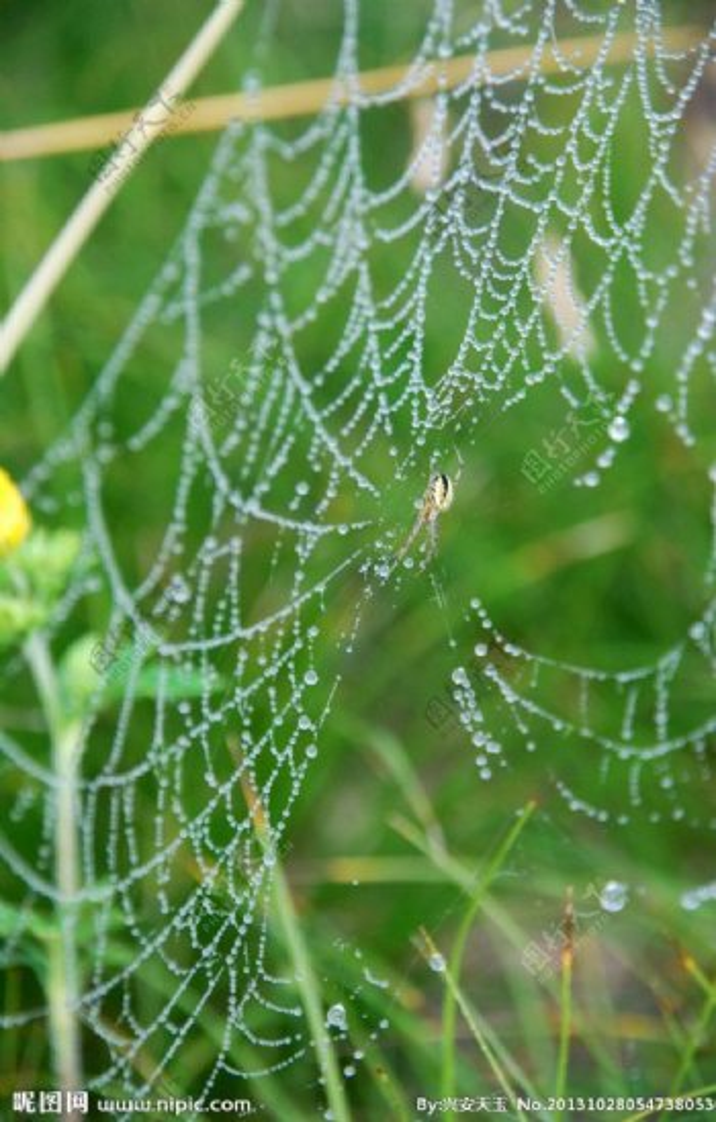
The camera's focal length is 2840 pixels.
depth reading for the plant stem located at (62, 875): 16 in
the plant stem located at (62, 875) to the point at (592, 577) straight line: 6 in
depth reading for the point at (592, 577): 21 in
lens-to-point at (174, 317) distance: 21 in
